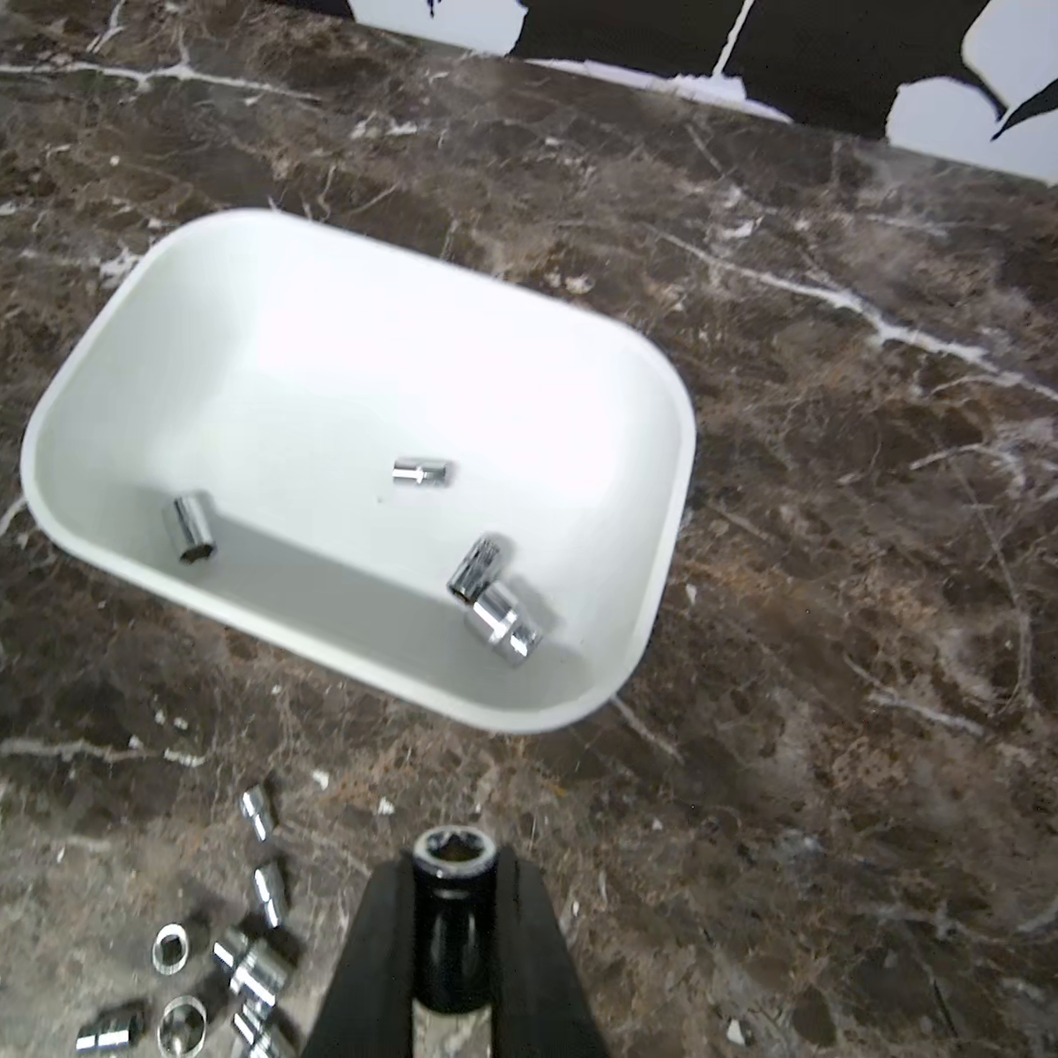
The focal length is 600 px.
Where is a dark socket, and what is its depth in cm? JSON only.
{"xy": [455, 954], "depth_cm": 8.2}
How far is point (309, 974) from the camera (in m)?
0.221
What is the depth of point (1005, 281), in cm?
33.5
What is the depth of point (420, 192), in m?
0.366
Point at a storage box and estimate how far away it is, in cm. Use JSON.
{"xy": [85, 386], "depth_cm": 23.9}
